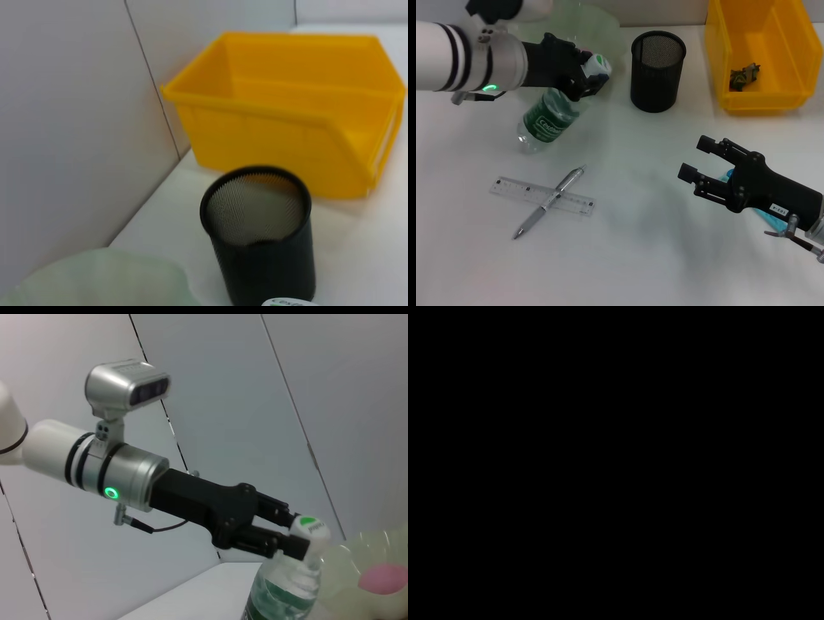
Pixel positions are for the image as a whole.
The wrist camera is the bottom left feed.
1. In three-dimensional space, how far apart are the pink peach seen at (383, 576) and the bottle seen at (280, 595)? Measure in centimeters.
12.8
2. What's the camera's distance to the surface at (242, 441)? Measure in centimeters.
78.0
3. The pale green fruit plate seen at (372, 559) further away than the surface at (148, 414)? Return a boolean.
False
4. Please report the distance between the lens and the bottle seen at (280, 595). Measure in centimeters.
36.9
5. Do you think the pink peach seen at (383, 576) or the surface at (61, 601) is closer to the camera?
pink peach seen at (383, 576)
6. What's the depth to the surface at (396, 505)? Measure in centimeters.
55.8
